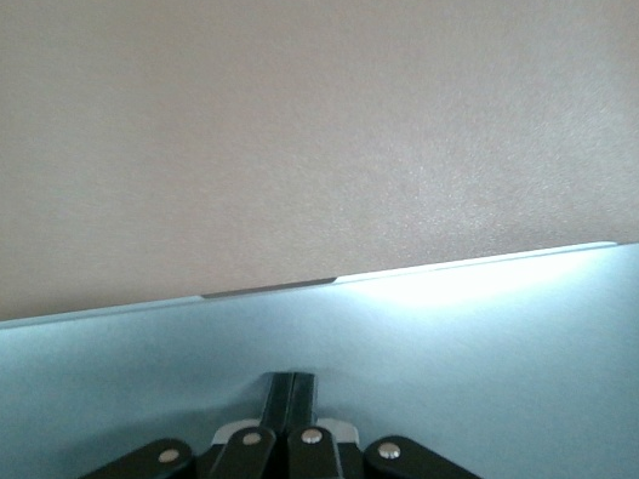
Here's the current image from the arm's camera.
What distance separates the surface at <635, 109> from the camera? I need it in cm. 20.6
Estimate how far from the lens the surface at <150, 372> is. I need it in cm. 17.9
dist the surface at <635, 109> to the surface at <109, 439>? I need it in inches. 10.2
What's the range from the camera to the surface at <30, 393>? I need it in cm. 17.5
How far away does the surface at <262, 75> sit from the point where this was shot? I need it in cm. 19.6
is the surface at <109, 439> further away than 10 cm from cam Yes
